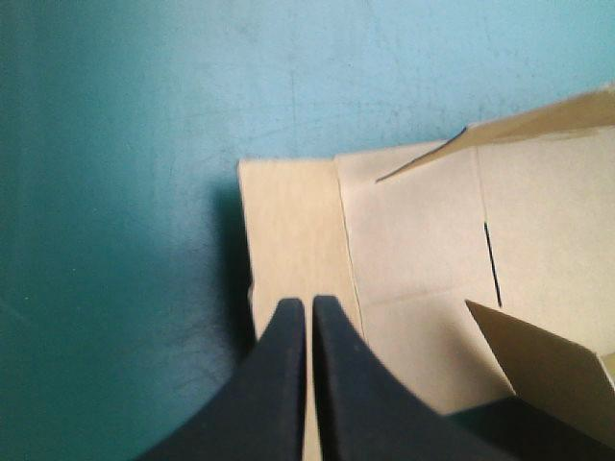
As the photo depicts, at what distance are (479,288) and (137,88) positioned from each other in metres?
0.262

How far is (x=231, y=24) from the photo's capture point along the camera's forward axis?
0.298 meters

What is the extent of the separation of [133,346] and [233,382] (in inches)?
8.82

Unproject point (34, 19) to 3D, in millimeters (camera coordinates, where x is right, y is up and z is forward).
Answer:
(-149, 104, 265)

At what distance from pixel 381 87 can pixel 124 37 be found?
0.166 m

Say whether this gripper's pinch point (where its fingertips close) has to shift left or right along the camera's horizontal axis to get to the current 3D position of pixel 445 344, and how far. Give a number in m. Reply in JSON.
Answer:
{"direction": "right", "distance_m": 0.095}

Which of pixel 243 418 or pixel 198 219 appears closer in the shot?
pixel 243 418

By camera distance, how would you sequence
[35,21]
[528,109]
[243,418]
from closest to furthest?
[243,418] < [35,21] < [528,109]

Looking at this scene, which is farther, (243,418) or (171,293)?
(171,293)

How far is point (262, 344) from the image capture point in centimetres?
9.2

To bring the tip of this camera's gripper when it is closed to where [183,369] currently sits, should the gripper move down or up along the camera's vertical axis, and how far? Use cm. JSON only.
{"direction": "down", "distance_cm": 6.6}

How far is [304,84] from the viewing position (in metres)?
0.312

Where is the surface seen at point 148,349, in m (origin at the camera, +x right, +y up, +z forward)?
(-0.091, -0.084, 0.281)

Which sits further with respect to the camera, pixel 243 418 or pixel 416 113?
pixel 416 113

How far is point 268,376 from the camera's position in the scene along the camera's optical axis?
8.1 cm

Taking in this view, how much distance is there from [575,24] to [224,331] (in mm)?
355

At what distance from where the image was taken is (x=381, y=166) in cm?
32.0

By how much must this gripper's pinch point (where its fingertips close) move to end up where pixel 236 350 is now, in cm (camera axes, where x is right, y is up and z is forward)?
(-4.3, -5.8, 17.6)

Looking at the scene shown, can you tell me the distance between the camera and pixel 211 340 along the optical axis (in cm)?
29.2

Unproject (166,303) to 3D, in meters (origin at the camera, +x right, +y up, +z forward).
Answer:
(-0.082, -0.058, 0.285)

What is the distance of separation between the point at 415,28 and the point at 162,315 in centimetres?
25.6

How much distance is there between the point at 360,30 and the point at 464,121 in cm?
10.0

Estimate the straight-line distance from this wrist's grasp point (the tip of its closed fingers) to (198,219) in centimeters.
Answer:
18.5

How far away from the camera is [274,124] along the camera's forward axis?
30.6cm

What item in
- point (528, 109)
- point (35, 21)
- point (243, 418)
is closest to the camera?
point (243, 418)

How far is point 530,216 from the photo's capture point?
35.4 centimetres

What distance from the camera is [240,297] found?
0.298 m
